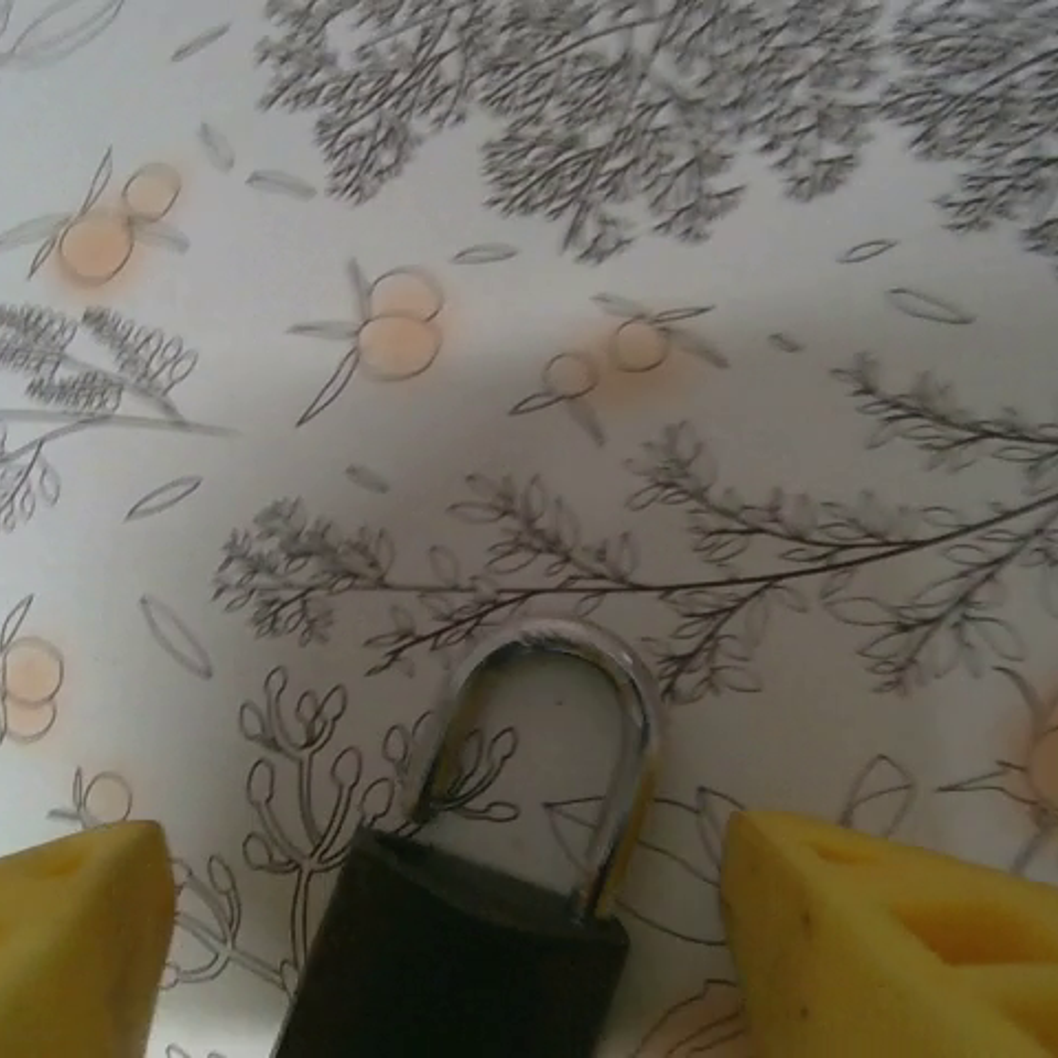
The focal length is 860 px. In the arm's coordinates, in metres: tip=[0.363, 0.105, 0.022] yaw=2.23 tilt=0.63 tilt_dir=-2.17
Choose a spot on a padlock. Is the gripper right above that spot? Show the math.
Padlock: at (463, 959)
Spot straight below the gripper: (447, 856)
Offset right in the picture ≈ 0.003 m
Offset up in the picture ≈ -0.010 m
Picture right, in the arm's axes = (cos(yaw), sin(yaw)) = (cos(2.23), sin(2.23)) = (-0.612, 0.790)
Picture up, in the arm's axes = (-sin(yaw), cos(yaw)) = (-0.790, -0.612)
Move = offset right · picture right + offset up · picture up = 0.003 · (-0.612, 0.790) + (-0.010) · (-0.790, -0.612) = (0.006, 0.008) m
Target = tip + move = (0.363, 0.105) + (0.006, 0.008) = (0.369, 0.113) m
Length of the move = √(0.006² + 0.008²) = 0.010 m
Lined up (within 0.02 m)? 0.010 < 0.02, so yes
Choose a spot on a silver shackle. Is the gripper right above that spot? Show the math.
Silver shackle: at (580, 706)
Spot straight below the gripper: (447, 856)
Offset right in the picture ≈ 0.014 m
Offset up in the picture ≈ 0.015 m
Picture right, in the arm's axes = (cos(yaw), sin(yaw)) = (cos(2.23), sin(2.23)) = (-0.612, 0.790)
Picture up, in the arm's axes = (-sin(yaw), cos(yaw)) = (-0.790, -0.612)
Move = offset right · picture right + offset up · picture up = 0.014 · (-0.612, 0.790) + 0.015 · (-0.790, -0.612) = (-0.020, 0.002) m
Target = tip + move = (0.363, 0.105) + (-0.020, 0.002) = (0.343, 0.107) m
Length of the move = √((-0.020)² + 0.002²) = 0.02010 m
Lined up (within 0.02 m)? 0.02010 ≥ 0.02, so no
